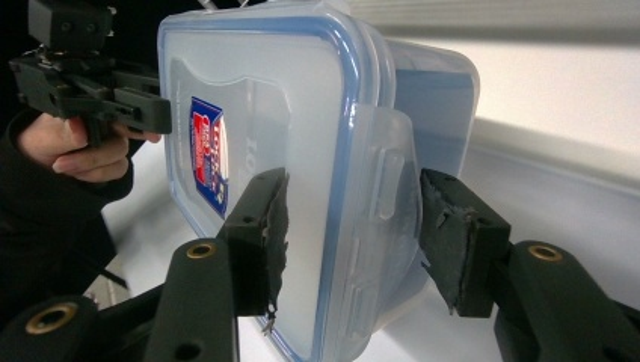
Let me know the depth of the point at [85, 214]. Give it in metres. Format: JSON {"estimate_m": 0.346}
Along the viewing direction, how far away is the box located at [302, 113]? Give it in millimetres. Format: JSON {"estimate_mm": 94}
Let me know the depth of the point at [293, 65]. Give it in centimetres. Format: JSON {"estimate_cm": 9.5}
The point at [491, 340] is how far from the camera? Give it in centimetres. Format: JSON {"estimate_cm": 16.1}
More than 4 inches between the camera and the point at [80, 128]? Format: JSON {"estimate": true}
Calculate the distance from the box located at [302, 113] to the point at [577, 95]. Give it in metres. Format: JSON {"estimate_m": 0.181}
